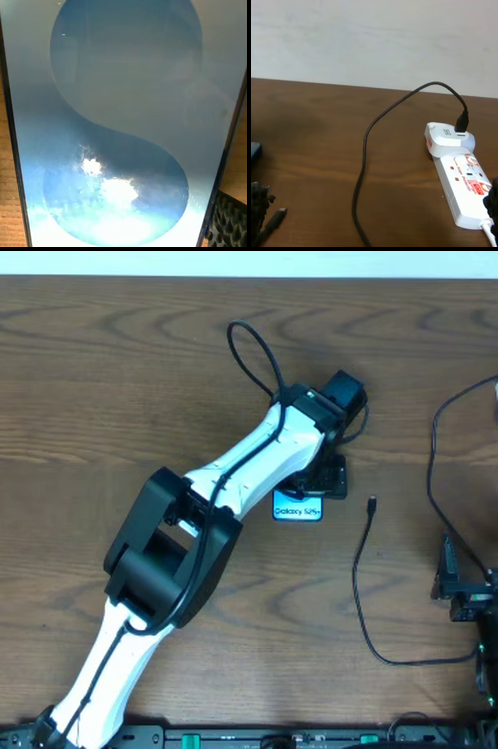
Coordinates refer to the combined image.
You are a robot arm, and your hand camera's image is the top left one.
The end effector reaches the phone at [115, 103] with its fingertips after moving 0.7 centimeters right, 4.6 centimeters up and 0.2 centimeters back.
